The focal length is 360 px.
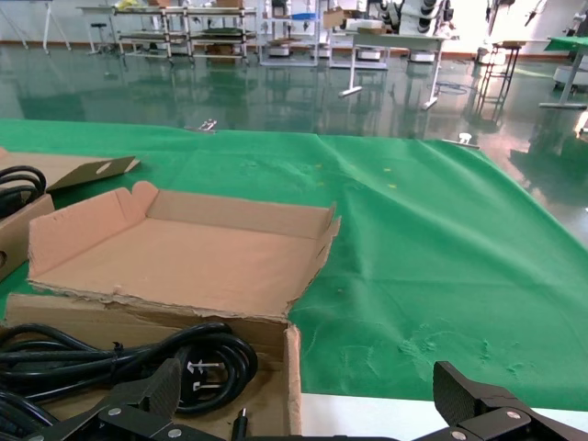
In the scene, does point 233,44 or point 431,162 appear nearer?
point 431,162

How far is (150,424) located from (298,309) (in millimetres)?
234

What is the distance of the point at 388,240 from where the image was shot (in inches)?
16.39

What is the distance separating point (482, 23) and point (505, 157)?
1899 mm

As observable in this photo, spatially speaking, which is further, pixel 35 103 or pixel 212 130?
pixel 35 103

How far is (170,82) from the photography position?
4011 millimetres

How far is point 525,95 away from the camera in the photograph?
11.471 ft

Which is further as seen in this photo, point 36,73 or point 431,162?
point 36,73

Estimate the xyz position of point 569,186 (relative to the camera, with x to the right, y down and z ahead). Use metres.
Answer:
(1.548, -0.199, 2.015)

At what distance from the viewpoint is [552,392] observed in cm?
25.2

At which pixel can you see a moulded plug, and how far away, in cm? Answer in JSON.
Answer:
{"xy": [197, 372], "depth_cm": 24.8}

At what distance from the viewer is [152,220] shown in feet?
1.475

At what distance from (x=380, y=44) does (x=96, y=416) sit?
10.578 feet

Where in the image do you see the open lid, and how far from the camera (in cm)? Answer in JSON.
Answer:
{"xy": [184, 262], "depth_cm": 34.6}

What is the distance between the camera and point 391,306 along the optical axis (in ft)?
1.066

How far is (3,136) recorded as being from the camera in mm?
704

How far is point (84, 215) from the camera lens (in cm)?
37.0

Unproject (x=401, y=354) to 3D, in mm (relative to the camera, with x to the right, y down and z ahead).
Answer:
(82, 103, 280)

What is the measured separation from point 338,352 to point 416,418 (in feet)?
0.234
